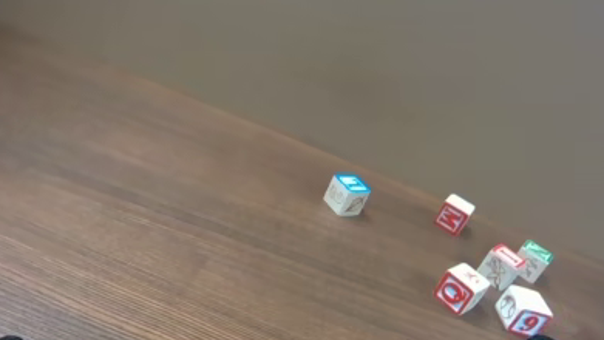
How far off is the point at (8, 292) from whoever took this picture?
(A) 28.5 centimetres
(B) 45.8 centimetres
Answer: (A) 28.5 centimetres
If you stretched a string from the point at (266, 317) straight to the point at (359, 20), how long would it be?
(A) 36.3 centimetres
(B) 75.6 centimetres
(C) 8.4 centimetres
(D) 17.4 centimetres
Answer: (A) 36.3 centimetres
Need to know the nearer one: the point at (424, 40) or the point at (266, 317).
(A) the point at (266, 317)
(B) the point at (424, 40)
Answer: (A) the point at (266, 317)
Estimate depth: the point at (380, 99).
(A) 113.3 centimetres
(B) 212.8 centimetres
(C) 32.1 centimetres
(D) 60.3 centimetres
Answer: (D) 60.3 centimetres
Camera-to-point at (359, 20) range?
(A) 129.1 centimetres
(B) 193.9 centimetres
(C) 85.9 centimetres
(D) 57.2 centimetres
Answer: (D) 57.2 centimetres
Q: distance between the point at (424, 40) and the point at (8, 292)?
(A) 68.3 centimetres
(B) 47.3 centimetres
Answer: (B) 47.3 centimetres
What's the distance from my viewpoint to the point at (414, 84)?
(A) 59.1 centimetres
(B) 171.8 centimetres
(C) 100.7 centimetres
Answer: (A) 59.1 centimetres
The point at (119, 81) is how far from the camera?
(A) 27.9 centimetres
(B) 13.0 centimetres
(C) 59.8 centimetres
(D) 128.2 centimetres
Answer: (C) 59.8 centimetres
